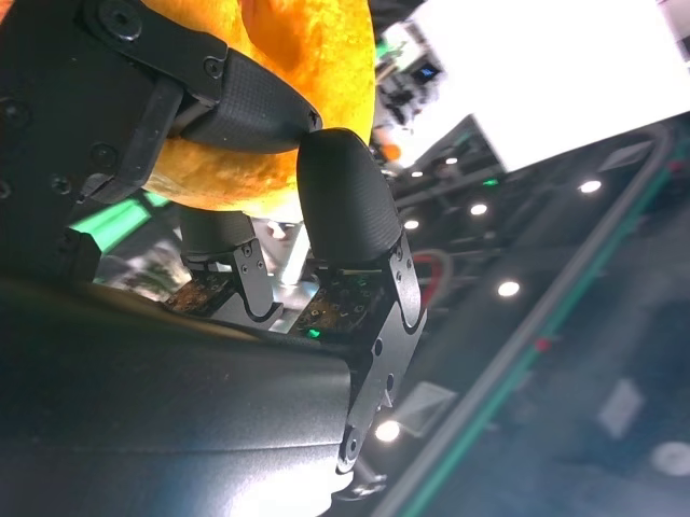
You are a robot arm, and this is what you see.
i need the depth for the point at column 439, row 289
Use a full sentence. -> From the viewpoint of this photo, the point at column 439, row 289 is 4.43 metres away.
am i right that the point at column 429, row 333 is further from camera than the point at column 484, row 23 -> yes
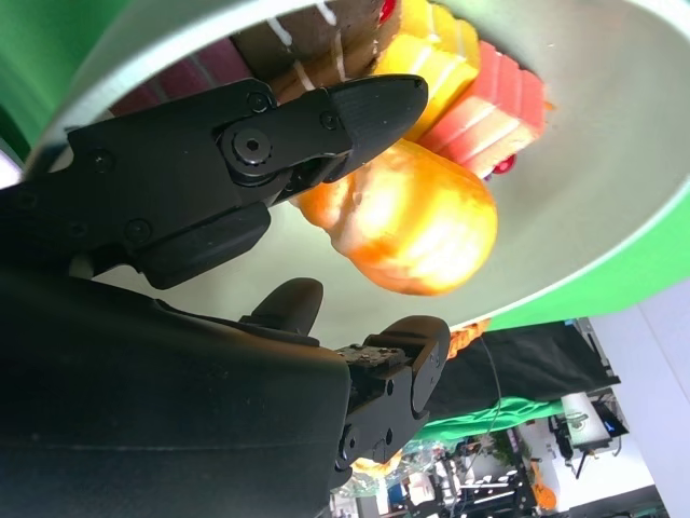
i need the depth for the point at column 297, row 461
Use a full sentence. -> From the viewpoint of this photo, the point at column 297, row 461 is 0.07 metres away.
am i right that the point at column 421, row 460 is further from camera than the point at column 594, row 302 -> yes
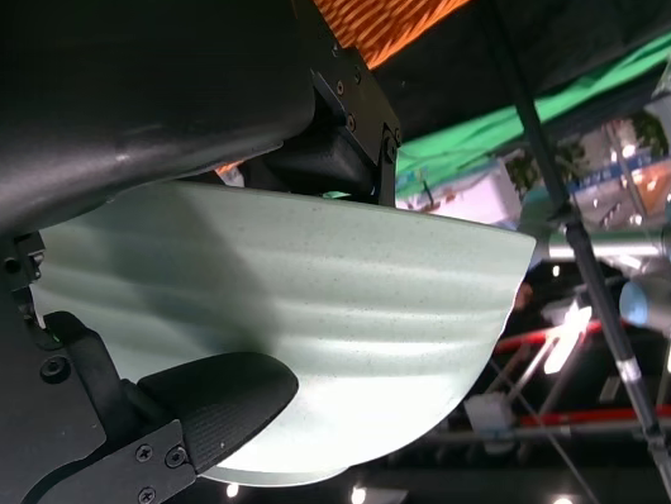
i need the depth for the point at column 429, row 294
Use a full sentence. -> From the viewpoint of this photo, the point at column 429, row 294 is 0.11 metres away.
am i right that the point at column 538, row 489 is further from camera than the point at column 455, row 139 -> yes
